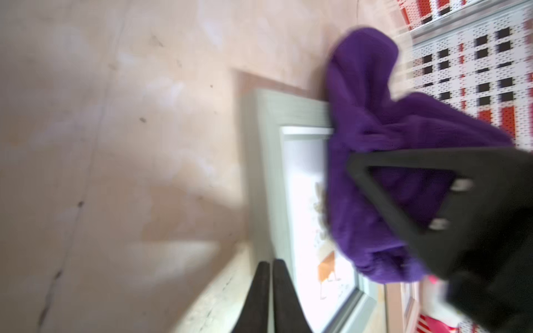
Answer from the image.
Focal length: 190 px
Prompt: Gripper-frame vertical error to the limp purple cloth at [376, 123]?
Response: up 2.1 inches

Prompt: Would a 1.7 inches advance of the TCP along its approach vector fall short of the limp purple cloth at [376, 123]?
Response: yes

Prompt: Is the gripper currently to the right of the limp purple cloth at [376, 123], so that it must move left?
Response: no

